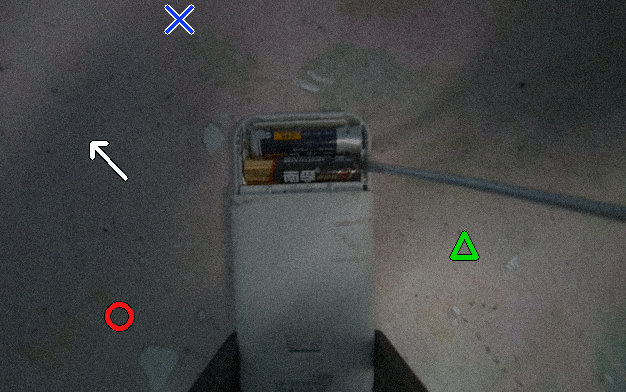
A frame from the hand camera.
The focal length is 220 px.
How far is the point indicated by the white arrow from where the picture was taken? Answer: Roughly 9.8 cm
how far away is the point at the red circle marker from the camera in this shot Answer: Roughly 10.2 cm
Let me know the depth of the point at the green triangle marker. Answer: Roughly 9.4 cm
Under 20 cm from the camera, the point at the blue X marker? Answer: Yes
